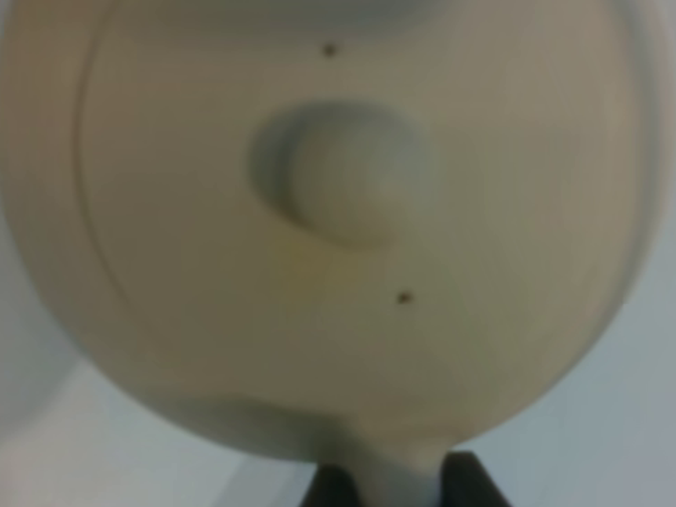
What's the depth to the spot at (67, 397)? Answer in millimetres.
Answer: 199 millimetres
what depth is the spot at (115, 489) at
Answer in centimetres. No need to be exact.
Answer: 24 centimetres
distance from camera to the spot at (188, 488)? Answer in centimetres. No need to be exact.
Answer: 29 centimetres
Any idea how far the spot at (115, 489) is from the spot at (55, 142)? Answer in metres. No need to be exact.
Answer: 0.13 metres
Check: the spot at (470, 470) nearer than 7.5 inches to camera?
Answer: Yes
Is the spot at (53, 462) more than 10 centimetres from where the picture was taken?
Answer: Yes
